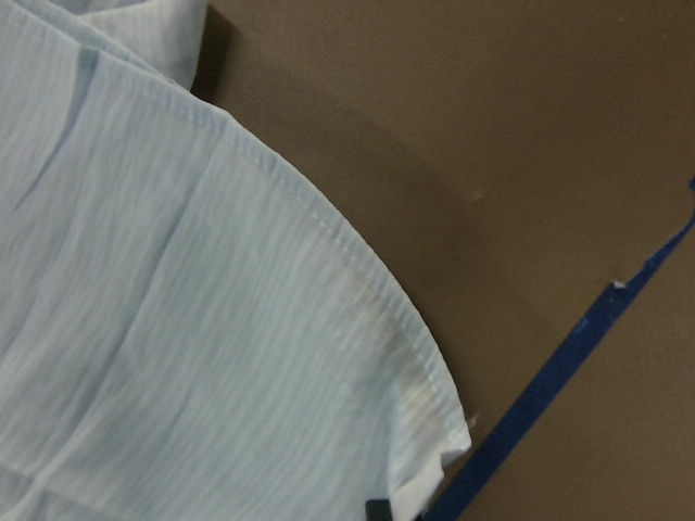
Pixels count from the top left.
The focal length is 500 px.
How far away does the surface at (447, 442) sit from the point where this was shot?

Roughly 157 mm.

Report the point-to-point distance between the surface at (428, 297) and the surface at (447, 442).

Roughly 50 mm.

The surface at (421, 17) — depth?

Roughly 179 mm.

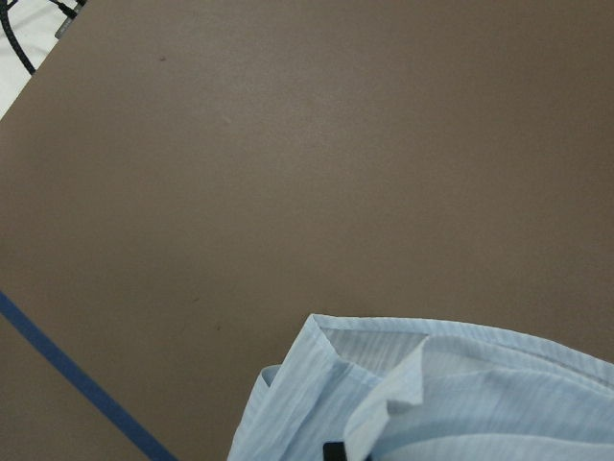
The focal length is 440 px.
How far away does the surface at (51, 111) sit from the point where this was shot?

Roughly 297 mm.

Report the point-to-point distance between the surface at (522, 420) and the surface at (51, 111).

Roughly 333 mm.

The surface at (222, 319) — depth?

Roughly 248 mm.

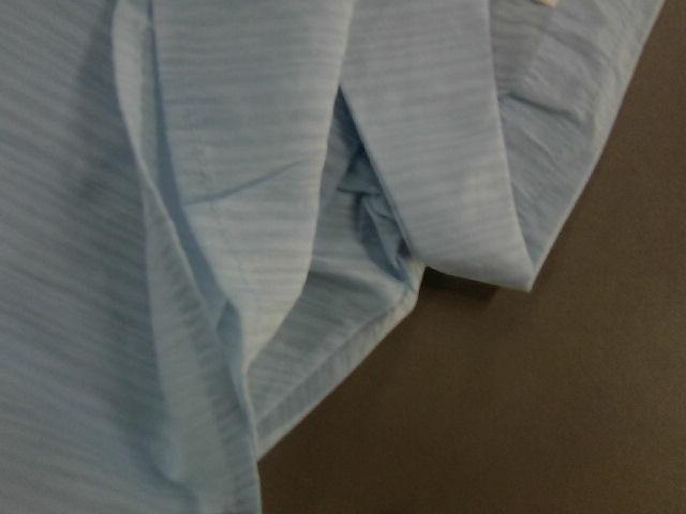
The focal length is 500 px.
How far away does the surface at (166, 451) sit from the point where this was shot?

Roughly 153 mm.

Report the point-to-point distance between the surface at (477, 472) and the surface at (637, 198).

Roughly 124 mm.

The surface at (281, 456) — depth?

Roughly 167 mm.

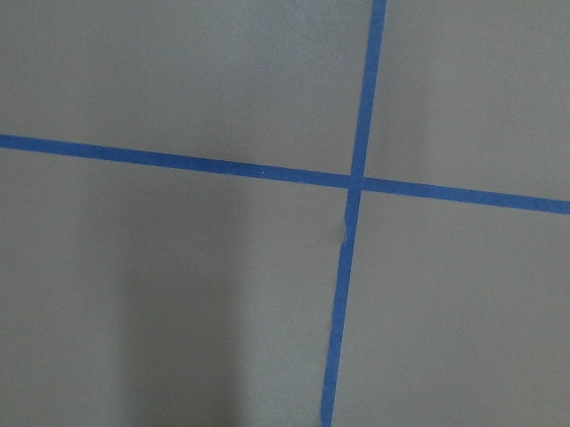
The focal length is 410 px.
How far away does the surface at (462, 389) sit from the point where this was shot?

Roughly 322 mm.

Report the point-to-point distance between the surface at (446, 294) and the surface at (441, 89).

Roughly 156 mm.

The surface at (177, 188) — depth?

Roughly 310 mm.

